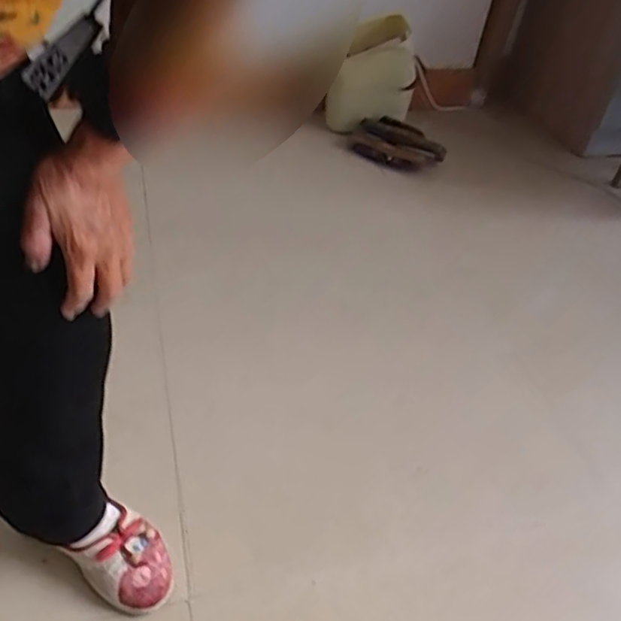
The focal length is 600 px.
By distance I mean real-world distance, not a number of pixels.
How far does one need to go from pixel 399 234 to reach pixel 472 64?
2.212 feet

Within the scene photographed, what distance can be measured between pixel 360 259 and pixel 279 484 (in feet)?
2.257

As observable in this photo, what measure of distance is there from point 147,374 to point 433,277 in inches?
27.39

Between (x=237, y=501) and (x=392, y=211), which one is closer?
(x=237, y=501)

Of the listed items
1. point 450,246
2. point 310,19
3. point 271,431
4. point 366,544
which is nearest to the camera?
point 366,544

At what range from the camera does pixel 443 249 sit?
137.2 cm

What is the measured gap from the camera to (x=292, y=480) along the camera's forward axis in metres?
0.906

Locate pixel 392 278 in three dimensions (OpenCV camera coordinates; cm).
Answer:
(19.0, -7.4, 138.4)

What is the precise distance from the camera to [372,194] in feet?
4.979

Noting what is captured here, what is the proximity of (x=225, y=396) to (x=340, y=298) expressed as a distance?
408mm

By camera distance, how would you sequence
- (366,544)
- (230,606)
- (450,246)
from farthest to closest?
(450,246)
(366,544)
(230,606)

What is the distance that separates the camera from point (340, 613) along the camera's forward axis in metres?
0.711

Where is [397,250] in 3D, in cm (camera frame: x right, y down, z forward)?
(20.6, -14.2, 142.2)

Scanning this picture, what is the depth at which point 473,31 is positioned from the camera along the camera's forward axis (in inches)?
66.91

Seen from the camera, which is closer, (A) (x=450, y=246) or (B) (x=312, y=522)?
(B) (x=312, y=522)

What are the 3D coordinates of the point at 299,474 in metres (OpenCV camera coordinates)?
(-0.017, 0.251, 0.921)

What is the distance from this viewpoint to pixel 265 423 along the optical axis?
3.393ft

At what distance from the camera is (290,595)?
28.38 inches

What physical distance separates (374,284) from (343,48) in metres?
0.689

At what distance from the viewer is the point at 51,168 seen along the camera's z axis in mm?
440

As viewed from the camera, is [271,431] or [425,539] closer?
[425,539]

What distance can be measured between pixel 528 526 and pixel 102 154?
27.88 inches

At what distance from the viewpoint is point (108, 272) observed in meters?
0.481
